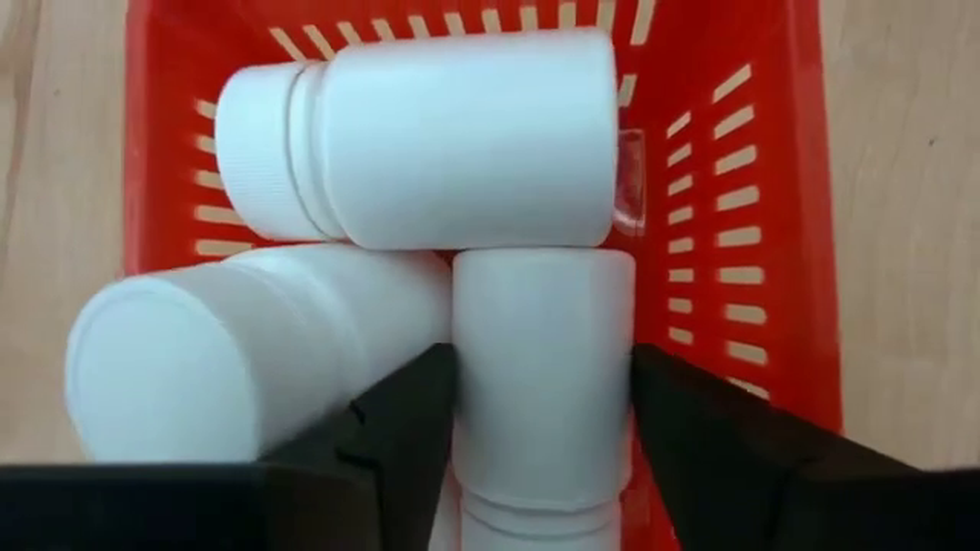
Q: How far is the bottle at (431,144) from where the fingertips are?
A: Distance is 5.3 cm.
